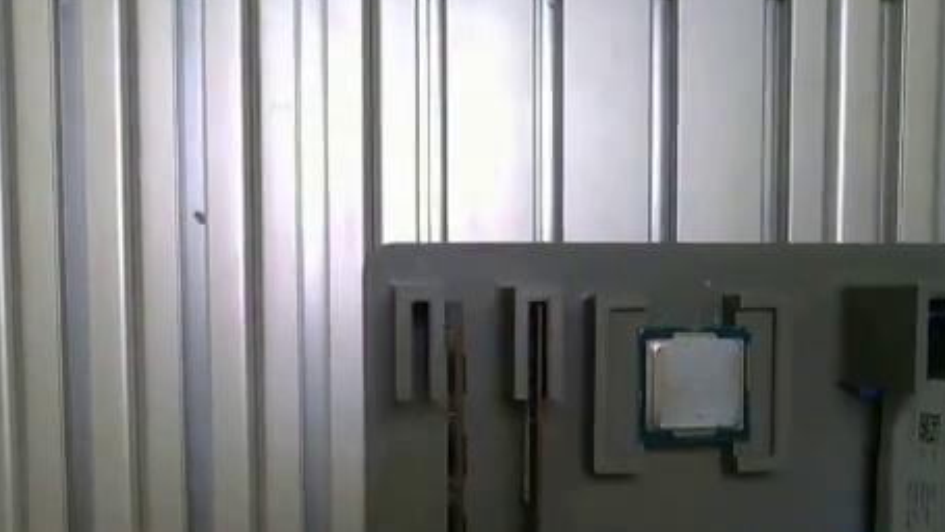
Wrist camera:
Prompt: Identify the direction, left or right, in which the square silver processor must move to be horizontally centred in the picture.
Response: left

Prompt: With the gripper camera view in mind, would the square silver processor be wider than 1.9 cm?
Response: yes

